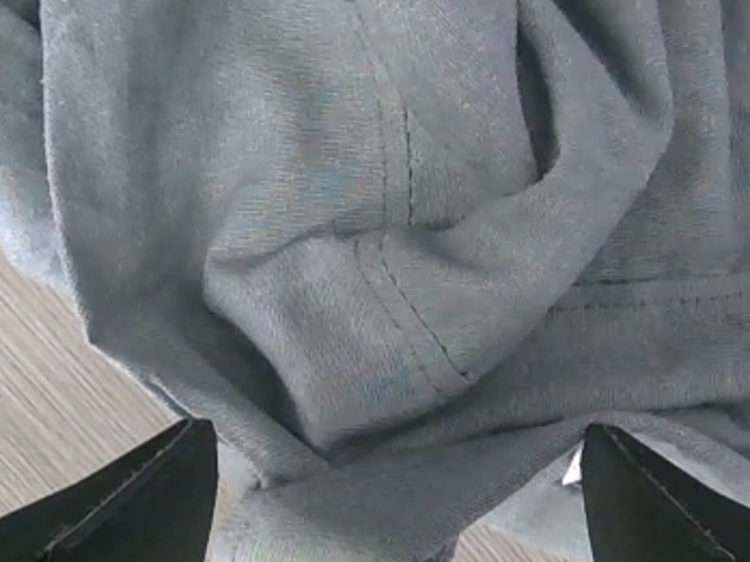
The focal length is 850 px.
how far forward must the claw go to be level with the grey cloth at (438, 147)
Tell me briefly.
Answer:
About 54 mm, forward only.
Are the gripper and the grey cloth aligned to within 12 mm? Yes or no?
Answer:
No.
